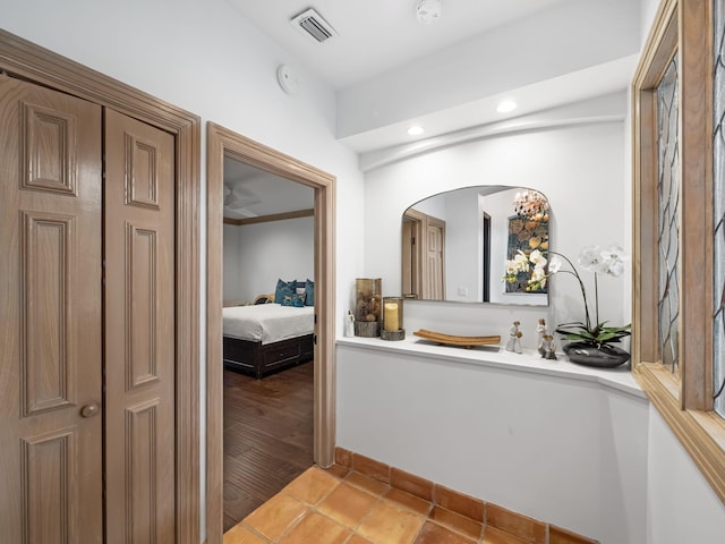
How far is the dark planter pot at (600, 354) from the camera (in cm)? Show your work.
Edges: (564, 352), (630, 357)
True span ~ 32.7 cm
Span in pixels = sqrt((630 - 564)**2 + (357 - 352)**2) = 66 px
Focal length ~ 320 px
Depth = focal length * true span / span in pixels = 320 * 32.7 / 66 = 158.5 cm
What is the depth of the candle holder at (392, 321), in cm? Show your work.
Edges: (392, 296), (392, 341)
True span ~ 31.8 cm
Span in pixels = 341 - 296 = 45 px
Depth = focal length * true span / span in pixels = 320 * 31.8 / 45 = 226.1 cm
